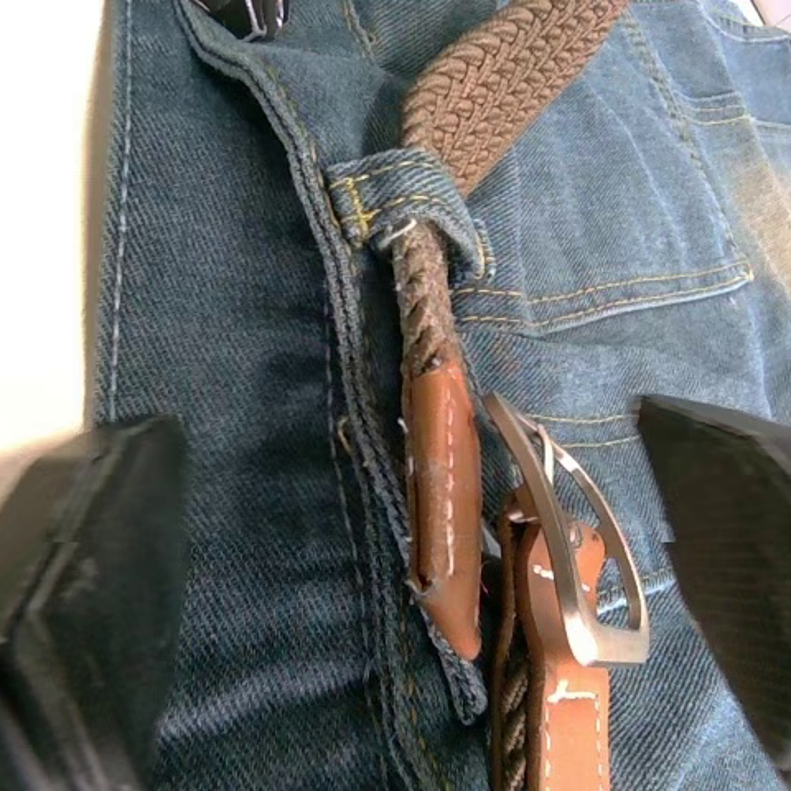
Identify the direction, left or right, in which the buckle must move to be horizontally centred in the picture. left
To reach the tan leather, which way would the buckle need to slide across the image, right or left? left
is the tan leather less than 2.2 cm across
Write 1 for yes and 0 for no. 1
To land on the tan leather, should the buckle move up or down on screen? up
